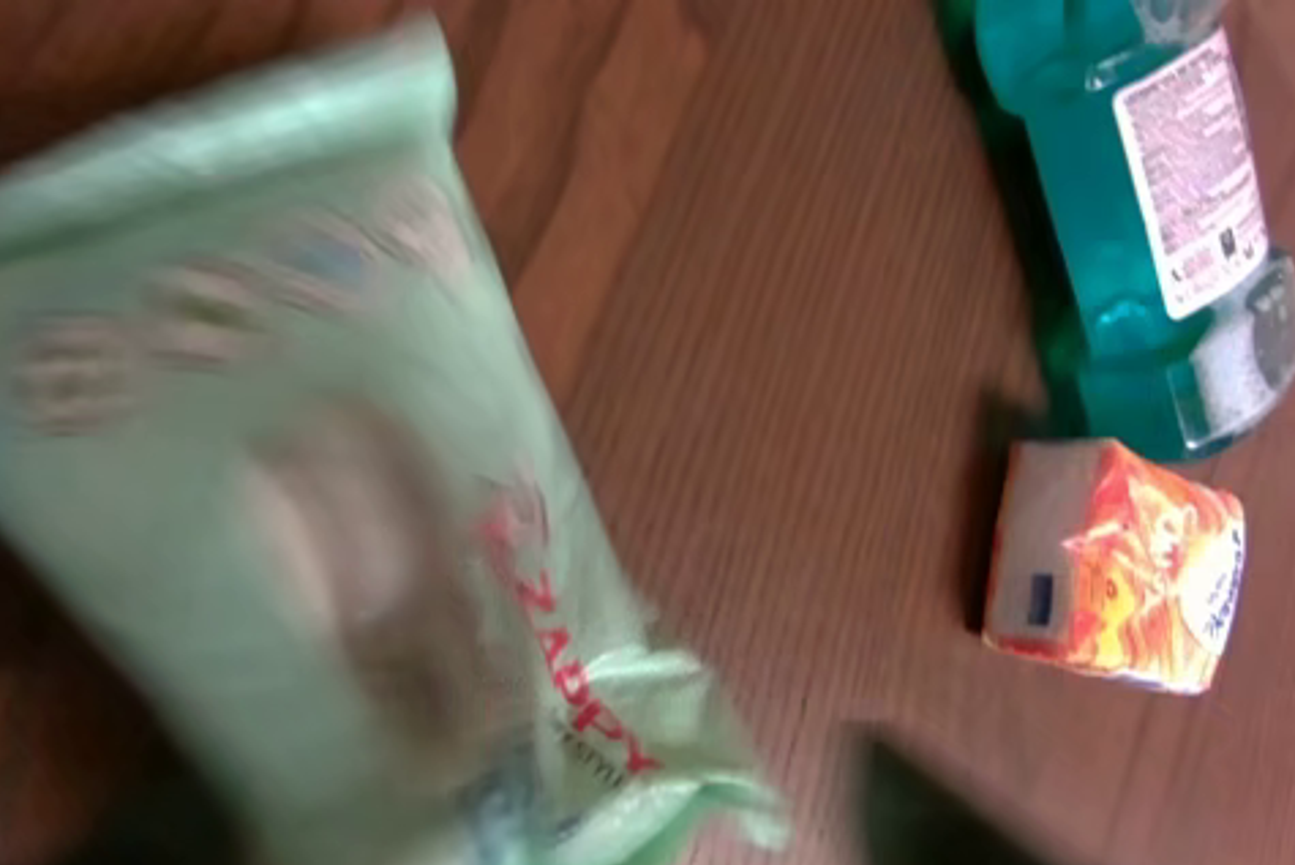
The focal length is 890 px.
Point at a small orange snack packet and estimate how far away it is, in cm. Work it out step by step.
Position in the image: (1119, 536)
Edges: (995, 536), (1238, 585)
Apparent size = √((1238 − 995)² + (585 − 536)²) = 248 px
True size ≈ 5.8 cm
Distance = focal length × true size ÷ apparent size = 890 × 5.8 ÷ 248 = 20.8 cm
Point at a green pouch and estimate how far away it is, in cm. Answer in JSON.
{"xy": [181, 339], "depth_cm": 10.3}
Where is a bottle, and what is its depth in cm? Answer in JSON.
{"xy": [1179, 353], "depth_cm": 21.4}
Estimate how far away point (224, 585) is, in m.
0.100
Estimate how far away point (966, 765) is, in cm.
21.7
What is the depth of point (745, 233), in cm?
18.1
